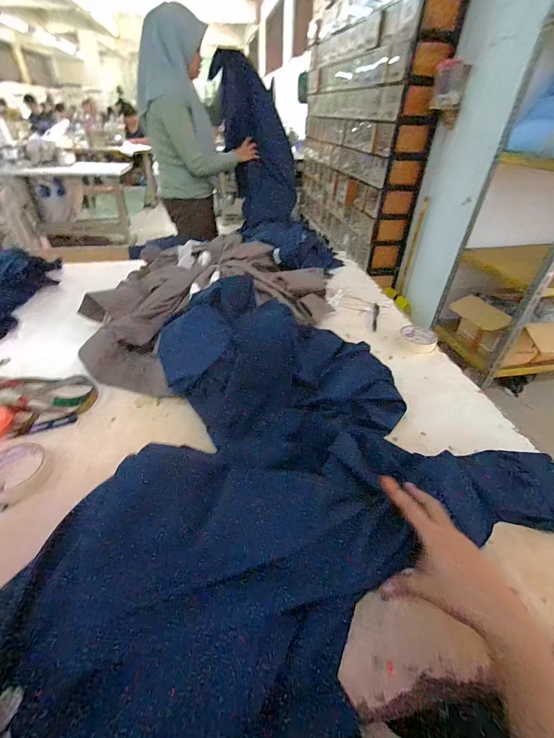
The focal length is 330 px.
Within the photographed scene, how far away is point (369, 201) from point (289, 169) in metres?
0.758

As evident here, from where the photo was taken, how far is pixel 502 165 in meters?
1.443

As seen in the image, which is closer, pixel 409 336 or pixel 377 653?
pixel 377 653

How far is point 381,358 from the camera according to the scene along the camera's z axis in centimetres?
73.5

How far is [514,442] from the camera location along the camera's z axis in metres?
0.555

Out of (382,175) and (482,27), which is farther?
(382,175)

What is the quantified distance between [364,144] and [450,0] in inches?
28.69

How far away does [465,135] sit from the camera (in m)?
1.636

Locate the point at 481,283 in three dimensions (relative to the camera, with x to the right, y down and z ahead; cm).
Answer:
(105.1, -44.8, 166.8)

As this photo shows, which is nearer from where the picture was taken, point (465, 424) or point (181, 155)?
point (465, 424)

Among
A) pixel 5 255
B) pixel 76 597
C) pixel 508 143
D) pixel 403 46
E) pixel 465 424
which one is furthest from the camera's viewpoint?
pixel 403 46

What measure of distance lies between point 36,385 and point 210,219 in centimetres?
134.0

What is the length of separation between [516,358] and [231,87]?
183.2cm

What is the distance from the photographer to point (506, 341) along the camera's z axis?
4.998 ft

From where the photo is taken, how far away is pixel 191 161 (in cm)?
145.3

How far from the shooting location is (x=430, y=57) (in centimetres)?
167.8

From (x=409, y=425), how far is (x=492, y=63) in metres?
1.890

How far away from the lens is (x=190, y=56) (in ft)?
4.088

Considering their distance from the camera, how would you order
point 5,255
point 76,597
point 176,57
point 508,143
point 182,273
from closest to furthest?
point 76,597 → point 182,273 → point 5,255 → point 176,57 → point 508,143

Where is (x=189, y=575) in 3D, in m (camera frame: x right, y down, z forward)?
(-0.099, 0.235, 0.391)

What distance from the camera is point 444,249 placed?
1.854 meters

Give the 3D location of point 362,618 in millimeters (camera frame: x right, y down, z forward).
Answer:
(92, 265, 367)

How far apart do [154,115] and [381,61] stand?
4.838ft
